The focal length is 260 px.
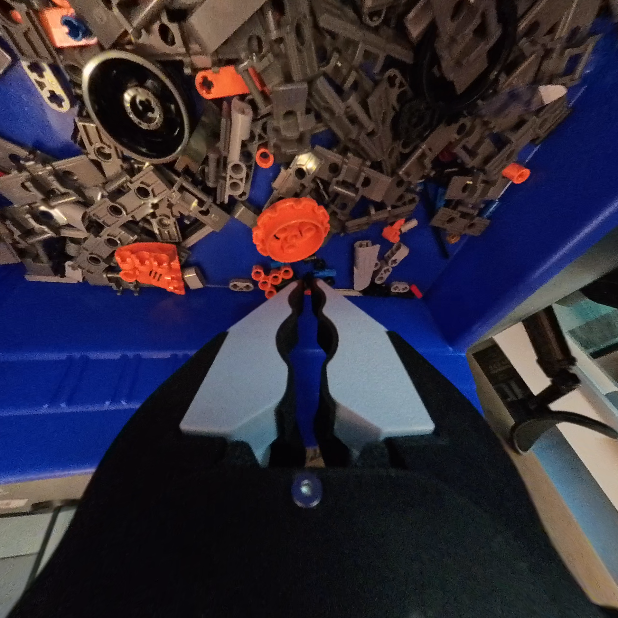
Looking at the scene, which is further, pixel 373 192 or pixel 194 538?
pixel 373 192

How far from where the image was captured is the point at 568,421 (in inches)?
12.11

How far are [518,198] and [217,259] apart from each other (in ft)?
0.570

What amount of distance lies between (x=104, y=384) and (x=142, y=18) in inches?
5.39

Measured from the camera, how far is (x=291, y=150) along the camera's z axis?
104 mm

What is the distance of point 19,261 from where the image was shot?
0.125 metres

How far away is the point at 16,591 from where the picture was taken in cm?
374.4

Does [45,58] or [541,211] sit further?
[541,211]

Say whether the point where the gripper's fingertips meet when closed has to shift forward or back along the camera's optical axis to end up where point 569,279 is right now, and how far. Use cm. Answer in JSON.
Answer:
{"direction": "forward", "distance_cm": 5.1}

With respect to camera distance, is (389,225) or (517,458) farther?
(517,458)

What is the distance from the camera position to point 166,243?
13.7cm

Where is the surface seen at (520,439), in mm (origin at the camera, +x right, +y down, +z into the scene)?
(286, 177, 351)

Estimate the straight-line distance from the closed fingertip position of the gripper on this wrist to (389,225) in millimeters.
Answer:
60

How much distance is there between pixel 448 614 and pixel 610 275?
34.4 centimetres

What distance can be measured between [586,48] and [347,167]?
9.9 centimetres

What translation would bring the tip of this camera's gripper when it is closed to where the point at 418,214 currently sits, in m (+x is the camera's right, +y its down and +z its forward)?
(0.065, -0.041, 0.003)

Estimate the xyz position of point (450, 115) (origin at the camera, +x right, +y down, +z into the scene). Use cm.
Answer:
(6.2, -8.5, 11.3)

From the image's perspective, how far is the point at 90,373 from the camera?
125mm

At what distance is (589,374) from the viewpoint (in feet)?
4.079

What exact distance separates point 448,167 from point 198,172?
0.391 ft

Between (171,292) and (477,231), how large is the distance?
19.4 centimetres

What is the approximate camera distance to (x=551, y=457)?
1.243 metres

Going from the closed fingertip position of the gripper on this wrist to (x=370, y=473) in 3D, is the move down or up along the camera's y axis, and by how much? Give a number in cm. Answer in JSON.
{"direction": "down", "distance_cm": 4.8}

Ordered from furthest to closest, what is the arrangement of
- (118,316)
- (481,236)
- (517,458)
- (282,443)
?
(517,458), (481,236), (118,316), (282,443)

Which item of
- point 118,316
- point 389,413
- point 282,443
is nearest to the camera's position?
point 389,413

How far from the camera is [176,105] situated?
9.2cm

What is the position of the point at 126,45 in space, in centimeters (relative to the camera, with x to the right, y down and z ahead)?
(-5.7, -8.3, 8.2)
